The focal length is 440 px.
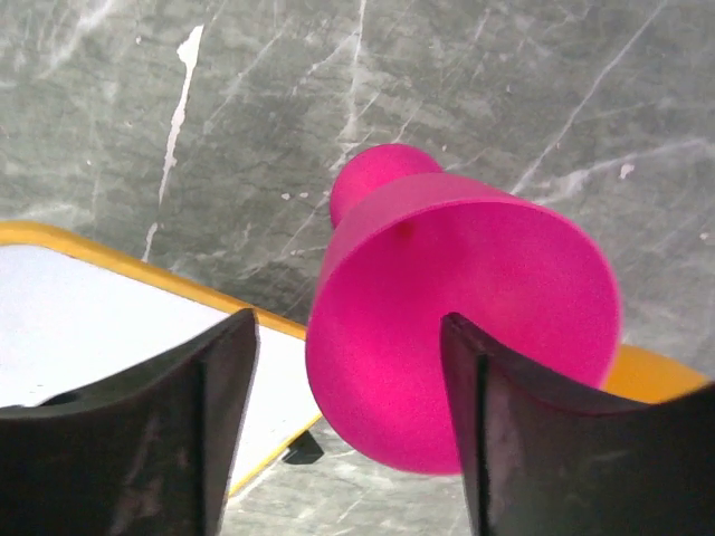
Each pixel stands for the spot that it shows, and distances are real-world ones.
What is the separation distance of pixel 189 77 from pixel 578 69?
0.709 feet

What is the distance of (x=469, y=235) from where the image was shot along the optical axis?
0.555 feet

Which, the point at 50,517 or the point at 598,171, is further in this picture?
the point at 598,171

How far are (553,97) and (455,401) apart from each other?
0.201 metres

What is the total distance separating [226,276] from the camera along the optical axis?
277 millimetres

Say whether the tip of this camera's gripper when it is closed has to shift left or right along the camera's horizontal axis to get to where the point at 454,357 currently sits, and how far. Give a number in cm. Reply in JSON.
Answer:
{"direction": "right", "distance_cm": 2.9}

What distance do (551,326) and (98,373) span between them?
17.3 cm

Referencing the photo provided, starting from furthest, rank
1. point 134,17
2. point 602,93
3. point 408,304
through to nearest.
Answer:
point 602,93 > point 134,17 > point 408,304

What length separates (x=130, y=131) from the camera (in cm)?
24.3

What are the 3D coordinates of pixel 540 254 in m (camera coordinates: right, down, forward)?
(0.053, -0.003, 0.132)

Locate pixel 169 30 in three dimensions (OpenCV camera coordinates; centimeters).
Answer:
(-10.3, -12.2, 22.7)

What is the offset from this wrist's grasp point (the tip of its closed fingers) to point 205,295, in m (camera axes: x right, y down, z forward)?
(-0.061, -0.005, 0.025)

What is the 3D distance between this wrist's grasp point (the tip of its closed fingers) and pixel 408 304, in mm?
42

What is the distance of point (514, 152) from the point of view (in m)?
0.260

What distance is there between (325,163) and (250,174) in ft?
0.145

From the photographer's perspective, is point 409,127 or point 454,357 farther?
point 409,127

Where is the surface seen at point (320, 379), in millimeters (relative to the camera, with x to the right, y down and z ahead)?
(-12, 31, 119)

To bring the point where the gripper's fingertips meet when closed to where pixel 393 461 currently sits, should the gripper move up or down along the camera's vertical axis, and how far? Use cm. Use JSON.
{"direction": "down", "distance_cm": 4.0}

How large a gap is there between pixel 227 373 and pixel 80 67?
0.214m

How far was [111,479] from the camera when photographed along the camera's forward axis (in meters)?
0.061

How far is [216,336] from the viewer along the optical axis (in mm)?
111

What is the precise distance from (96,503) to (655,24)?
12.40 inches

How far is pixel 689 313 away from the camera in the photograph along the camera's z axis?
0.308 meters

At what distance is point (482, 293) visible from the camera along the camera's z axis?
16.9cm

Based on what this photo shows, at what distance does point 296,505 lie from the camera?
0.347m

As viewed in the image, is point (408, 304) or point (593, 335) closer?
point (593, 335)

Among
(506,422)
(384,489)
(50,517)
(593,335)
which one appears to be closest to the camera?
(50,517)
